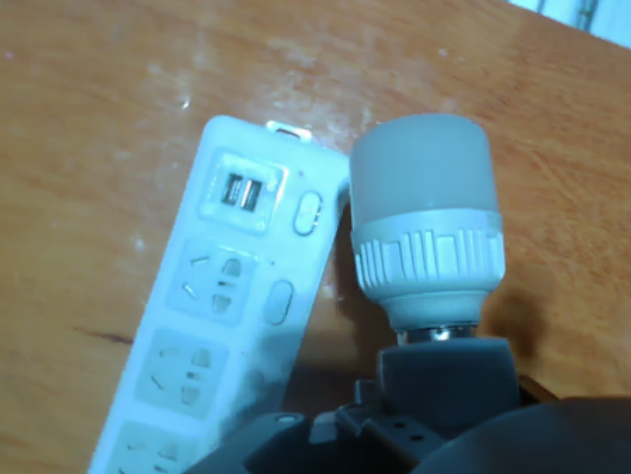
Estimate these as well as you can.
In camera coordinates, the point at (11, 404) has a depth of 0.304 metres.
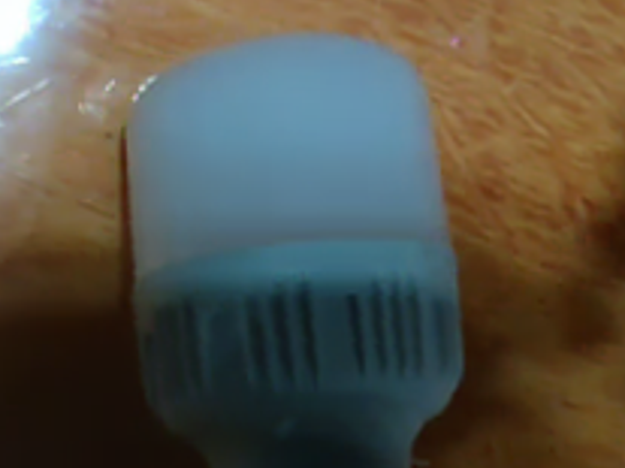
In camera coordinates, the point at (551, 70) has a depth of 0.251 metres.
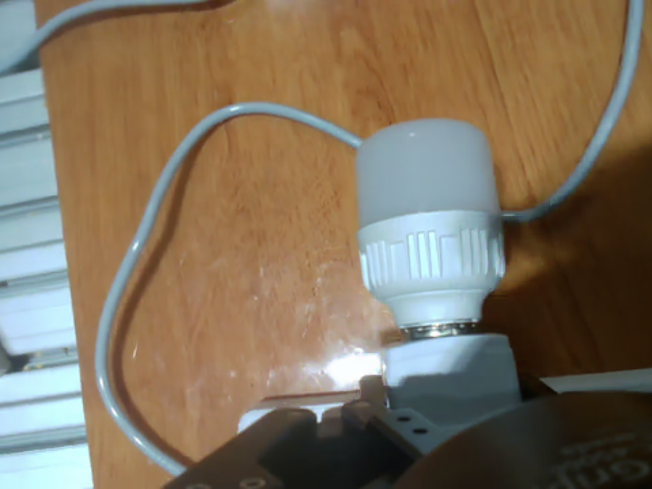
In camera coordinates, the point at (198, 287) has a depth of 0.347 metres.
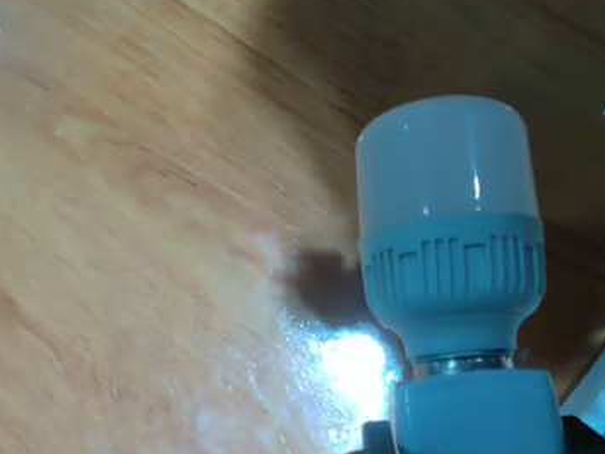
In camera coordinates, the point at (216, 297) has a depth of 0.332 metres.
